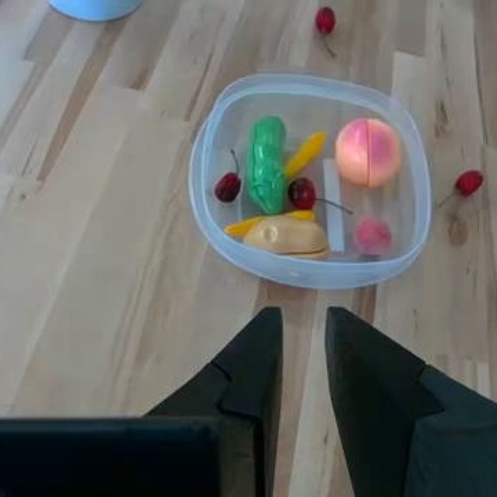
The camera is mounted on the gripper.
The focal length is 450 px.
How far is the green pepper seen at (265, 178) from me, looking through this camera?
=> About 328 millimetres.
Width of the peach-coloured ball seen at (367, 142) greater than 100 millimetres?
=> No.
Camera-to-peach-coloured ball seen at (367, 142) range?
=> About 337 millimetres.
